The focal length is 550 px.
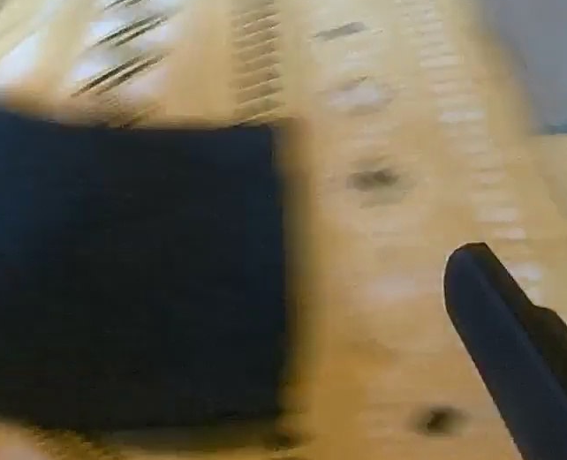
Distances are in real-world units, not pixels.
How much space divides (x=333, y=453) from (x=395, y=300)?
118 mm

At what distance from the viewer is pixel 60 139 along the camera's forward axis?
443 mm

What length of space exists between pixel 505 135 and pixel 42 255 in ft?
1.352

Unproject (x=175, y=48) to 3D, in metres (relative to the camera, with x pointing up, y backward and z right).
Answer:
(0.188, -0.538, -0.112)

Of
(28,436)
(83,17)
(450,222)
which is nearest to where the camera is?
(28,436)

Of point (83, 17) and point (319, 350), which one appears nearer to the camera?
point (319, 350)

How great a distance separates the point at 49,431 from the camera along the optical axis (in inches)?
12.48

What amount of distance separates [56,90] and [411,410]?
1.420ft

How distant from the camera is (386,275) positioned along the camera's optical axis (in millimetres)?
398

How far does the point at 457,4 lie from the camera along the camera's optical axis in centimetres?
59.0

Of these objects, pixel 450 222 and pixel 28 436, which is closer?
pixel 28 436

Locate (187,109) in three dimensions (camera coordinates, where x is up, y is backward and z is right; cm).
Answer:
(11.0, -48.8, -8.8)

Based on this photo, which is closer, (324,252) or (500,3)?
(324,252)

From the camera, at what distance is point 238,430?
329 millimetres

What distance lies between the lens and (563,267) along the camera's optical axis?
0.399m

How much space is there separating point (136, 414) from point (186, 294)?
0.300 feet

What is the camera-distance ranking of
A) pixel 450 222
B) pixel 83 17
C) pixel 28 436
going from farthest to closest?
pixel 83 17, pixel 450 222, pixel 28 436

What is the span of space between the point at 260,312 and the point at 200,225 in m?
0.085

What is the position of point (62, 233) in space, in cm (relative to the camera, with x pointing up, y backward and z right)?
(-0.7, -38.8, -16.4)

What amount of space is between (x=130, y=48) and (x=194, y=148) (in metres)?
0.176

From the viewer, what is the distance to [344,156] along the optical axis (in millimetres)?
462

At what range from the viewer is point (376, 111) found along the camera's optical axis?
1.618 feet

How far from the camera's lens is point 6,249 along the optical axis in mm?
375
